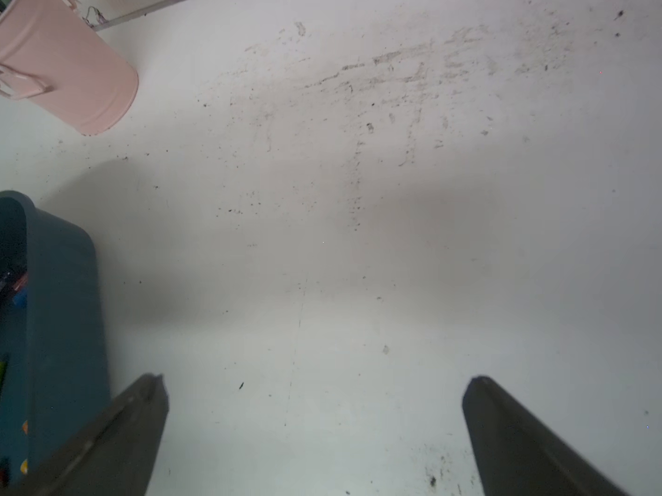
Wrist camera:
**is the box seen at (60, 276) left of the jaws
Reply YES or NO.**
YES

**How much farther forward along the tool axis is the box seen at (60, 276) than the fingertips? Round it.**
0.12 metres

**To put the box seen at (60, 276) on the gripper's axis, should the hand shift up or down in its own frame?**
down

